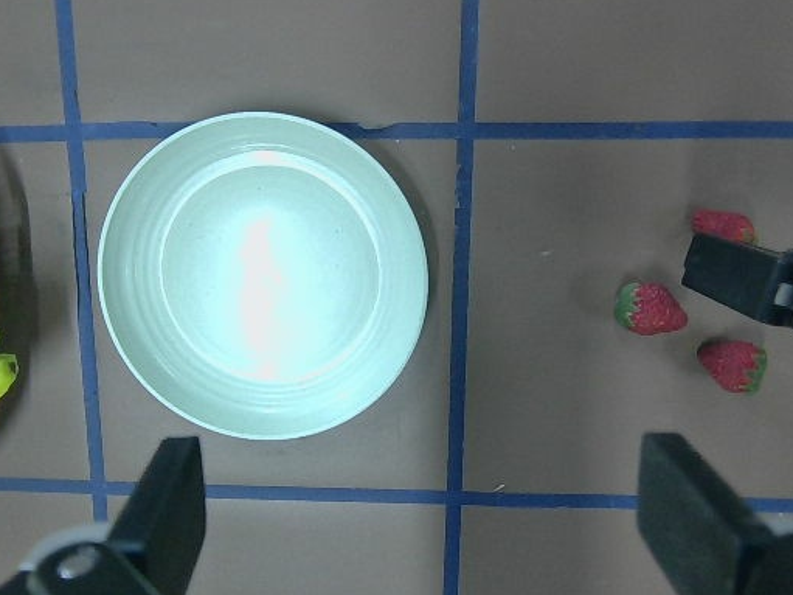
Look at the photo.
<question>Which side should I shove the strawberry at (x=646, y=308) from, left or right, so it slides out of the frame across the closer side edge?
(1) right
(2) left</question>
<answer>2</answer>
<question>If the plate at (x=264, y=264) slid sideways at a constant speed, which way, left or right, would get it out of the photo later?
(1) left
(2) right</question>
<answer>2</answer>
